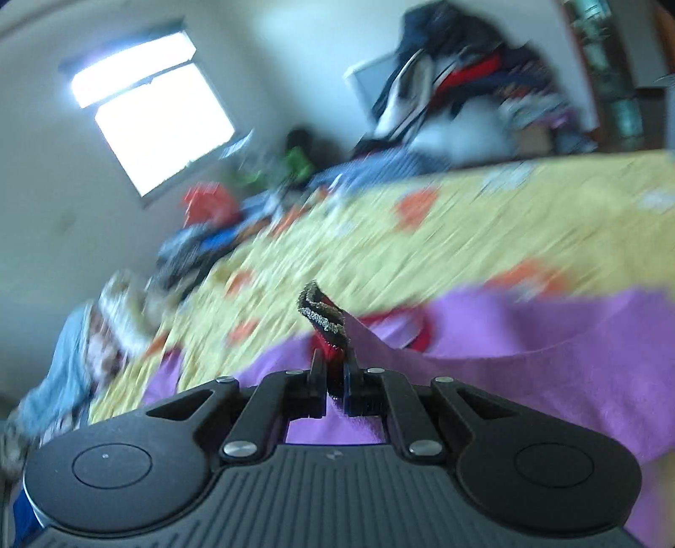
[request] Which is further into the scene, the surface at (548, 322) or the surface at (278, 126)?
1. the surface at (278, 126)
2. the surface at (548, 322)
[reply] 1
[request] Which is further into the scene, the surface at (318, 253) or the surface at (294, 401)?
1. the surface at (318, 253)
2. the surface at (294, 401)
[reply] 1
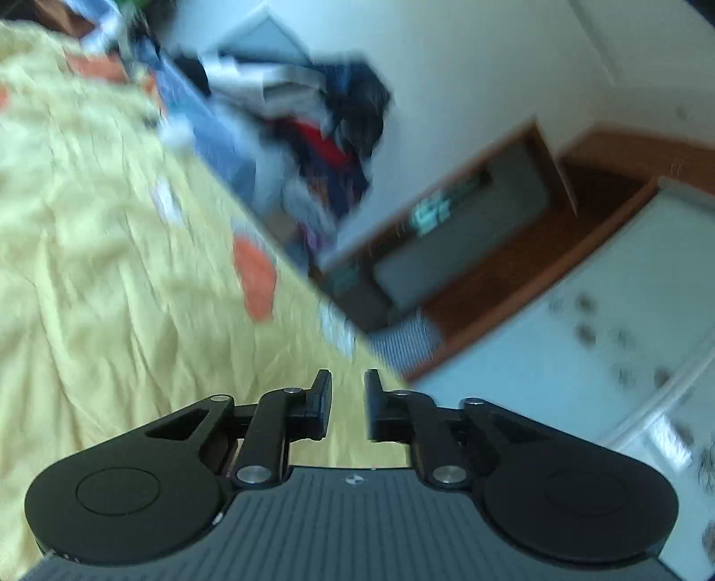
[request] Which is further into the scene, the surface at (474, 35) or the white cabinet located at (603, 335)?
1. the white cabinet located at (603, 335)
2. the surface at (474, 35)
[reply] 2
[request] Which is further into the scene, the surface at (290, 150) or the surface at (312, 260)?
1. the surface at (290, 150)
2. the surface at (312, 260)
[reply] 2
